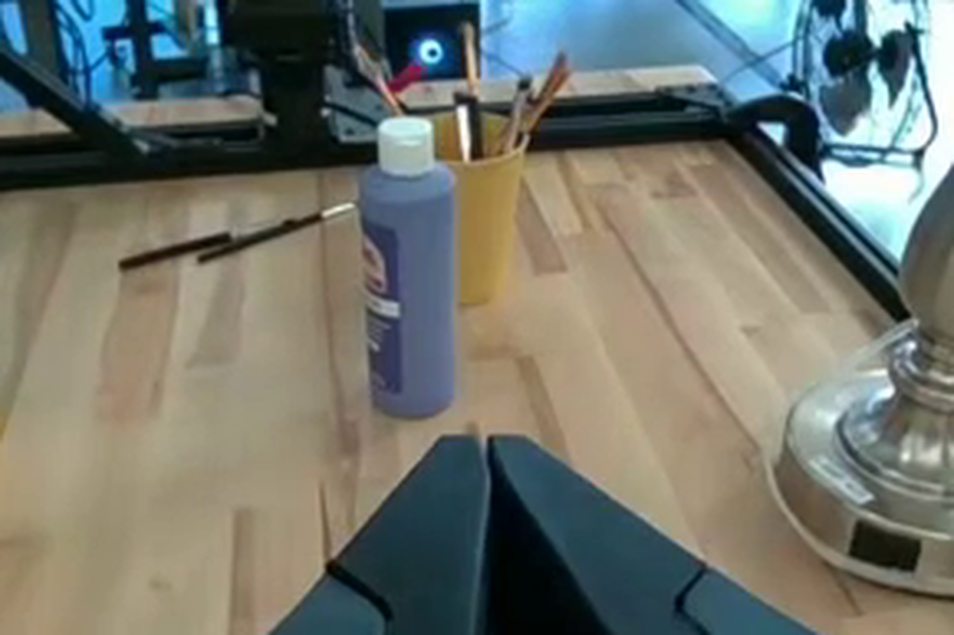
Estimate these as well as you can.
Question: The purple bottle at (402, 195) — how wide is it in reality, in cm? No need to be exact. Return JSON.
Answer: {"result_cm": 5}

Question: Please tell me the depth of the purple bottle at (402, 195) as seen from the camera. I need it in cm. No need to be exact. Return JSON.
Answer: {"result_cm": 53}

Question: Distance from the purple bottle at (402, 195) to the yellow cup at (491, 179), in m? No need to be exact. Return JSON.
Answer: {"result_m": 0.13}

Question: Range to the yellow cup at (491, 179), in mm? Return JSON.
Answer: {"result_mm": 641}

